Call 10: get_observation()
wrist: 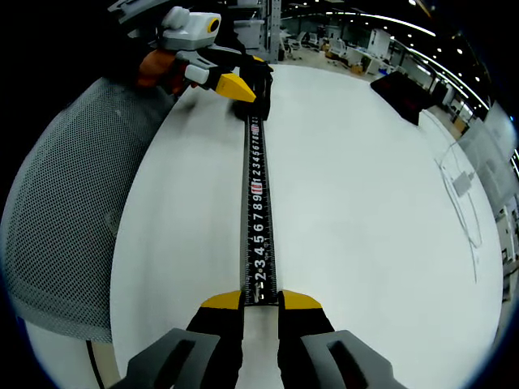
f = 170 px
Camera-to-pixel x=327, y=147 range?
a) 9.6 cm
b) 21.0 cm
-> b)
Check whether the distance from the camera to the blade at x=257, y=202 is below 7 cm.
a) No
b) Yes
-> a)
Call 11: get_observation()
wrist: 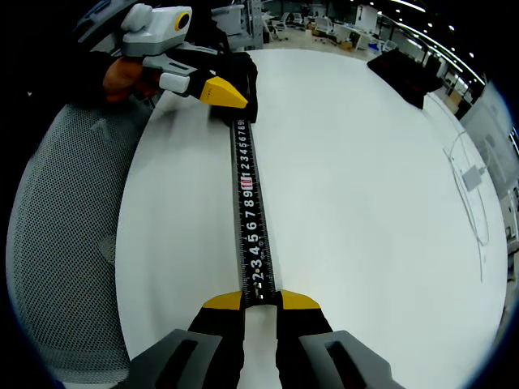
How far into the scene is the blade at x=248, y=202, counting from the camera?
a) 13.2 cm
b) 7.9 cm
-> a)
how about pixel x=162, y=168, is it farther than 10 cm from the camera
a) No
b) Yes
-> b)
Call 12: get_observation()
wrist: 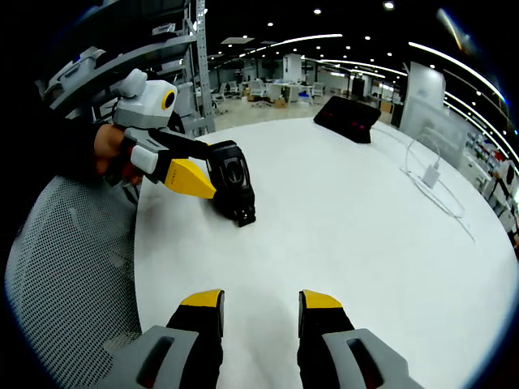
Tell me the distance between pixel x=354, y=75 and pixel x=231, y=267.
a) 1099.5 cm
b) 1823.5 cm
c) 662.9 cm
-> c)
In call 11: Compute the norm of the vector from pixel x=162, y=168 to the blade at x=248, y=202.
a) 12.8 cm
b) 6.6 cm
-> a)
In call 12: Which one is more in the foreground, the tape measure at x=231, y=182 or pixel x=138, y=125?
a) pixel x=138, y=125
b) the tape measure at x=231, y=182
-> a)
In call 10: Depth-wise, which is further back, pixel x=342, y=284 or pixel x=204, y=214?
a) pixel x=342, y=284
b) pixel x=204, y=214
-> b)
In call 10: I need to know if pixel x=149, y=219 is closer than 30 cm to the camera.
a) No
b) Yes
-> b)
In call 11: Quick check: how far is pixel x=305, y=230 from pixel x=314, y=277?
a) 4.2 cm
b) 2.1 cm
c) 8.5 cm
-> a)
